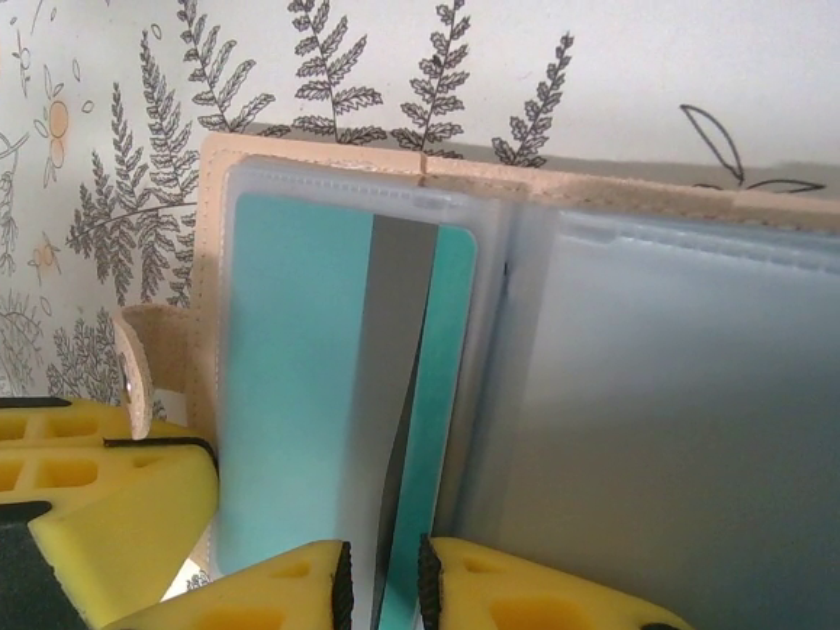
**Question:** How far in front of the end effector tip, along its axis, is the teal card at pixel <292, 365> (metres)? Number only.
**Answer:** 0.027

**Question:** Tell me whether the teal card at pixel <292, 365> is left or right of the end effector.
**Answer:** left

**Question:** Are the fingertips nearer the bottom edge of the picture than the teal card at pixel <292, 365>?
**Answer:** yes

